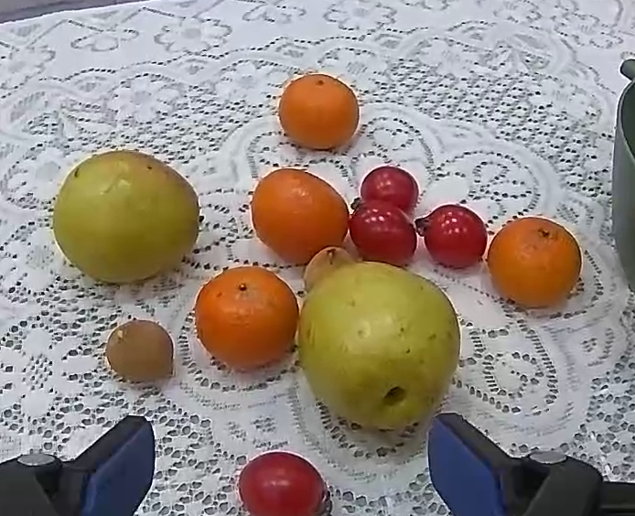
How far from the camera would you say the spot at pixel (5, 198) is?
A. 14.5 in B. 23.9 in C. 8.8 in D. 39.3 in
A
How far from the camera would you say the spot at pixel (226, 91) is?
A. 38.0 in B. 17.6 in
B
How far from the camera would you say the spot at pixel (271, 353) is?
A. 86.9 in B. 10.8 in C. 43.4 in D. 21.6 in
B
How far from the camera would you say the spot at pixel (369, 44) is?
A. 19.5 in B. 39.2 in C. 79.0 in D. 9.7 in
A
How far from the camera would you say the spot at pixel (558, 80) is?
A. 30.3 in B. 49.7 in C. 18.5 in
C
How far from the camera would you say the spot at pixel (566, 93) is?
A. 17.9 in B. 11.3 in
A
